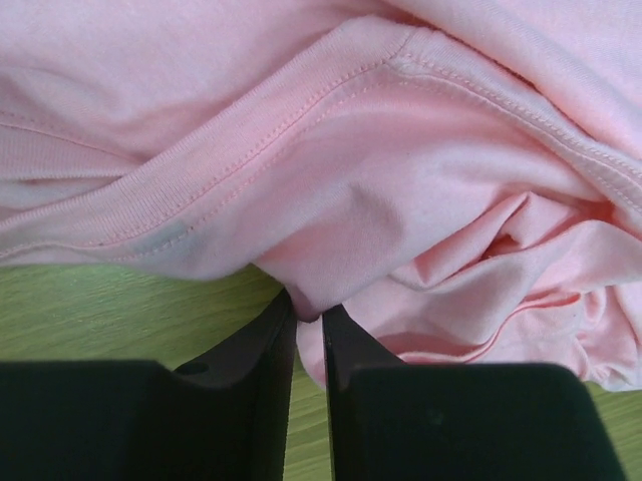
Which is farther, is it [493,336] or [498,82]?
[493,336]

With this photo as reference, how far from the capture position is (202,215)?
0.376ft

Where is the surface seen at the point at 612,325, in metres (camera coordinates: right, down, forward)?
(0.131, 0.036, 0.176)

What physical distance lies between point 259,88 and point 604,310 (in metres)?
0.17

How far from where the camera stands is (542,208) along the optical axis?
0.453 ft

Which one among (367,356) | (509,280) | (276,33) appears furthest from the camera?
(509,280)

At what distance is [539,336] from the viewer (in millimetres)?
164

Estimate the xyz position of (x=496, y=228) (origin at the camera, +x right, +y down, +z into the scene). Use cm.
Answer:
(6.0, -0.6, 13.7)

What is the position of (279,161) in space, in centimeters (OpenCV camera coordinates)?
(-1.3, -2.5, 11.7)

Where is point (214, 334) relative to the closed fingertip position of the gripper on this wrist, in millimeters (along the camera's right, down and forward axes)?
(-36, 16, 2)

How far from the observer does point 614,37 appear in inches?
4.98

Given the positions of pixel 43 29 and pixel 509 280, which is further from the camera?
pixel 509 280

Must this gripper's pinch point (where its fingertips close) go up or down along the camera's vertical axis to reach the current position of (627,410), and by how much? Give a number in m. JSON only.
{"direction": "down", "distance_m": 0.082}

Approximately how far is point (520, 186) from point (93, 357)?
16.4 centimetres

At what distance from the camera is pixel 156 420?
0.04 meters

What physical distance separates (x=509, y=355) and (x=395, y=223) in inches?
3.48

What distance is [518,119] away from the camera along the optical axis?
12.1 cm

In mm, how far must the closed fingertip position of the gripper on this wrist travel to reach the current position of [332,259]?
30

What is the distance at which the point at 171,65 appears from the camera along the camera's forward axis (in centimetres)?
10.7

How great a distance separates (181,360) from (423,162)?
11.6 cm

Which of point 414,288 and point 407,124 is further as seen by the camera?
point 414,288

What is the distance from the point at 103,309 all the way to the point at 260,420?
9.0cm

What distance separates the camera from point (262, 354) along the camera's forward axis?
83 millimetres

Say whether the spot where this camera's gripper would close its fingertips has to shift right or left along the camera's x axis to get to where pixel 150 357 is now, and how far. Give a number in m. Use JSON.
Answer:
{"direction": "left", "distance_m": 0.059}

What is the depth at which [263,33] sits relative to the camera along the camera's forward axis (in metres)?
0.11

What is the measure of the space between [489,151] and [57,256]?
140mm

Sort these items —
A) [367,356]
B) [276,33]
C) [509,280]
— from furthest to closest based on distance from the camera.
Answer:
[509,280], [276,33], [367,356]
